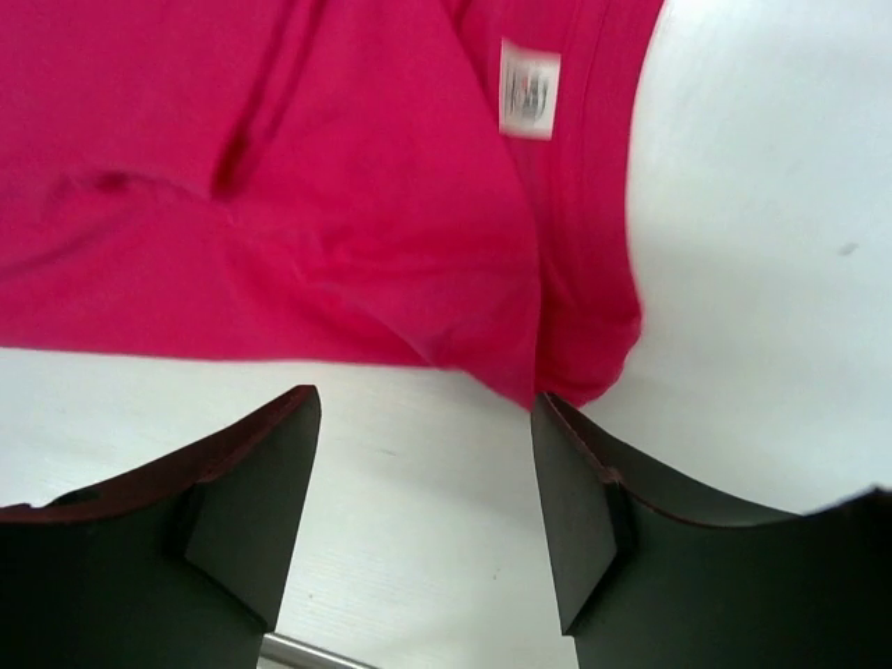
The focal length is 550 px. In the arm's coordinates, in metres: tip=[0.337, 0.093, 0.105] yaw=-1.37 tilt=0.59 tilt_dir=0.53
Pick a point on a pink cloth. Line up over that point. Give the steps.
Pink cloth: pixel (240, 180)
Where the gripper would land: (471, 325)
Gap right in the image ≈ -0.105 m
Gap up in the image ≈ 0.054 m
Image right, in the arm's axes = (cos(yaw), sin(yaw)) = (cos(-1.37), sin(-1.37)) = (0.199, -0.980)
Image up, in the arm's axes = (-sin(yaw), cos(yaw)) = (0.980, 0.199)
Move = gap right × image right + gap up × image up = -0.105 × (0.199, -0.980) + 0.054 × (0.980, 0.199) = (0.032, 0.114) m
New position = tip + move = (0.337, 0.093) + (0.032, 0.114) = (0.369, 0.207) m
Length of the move = √(0.032² + 0.114²) = 0.118 m
Lined up before moving (within 0.02 m)? 0.118 ≥ 0.02, so no
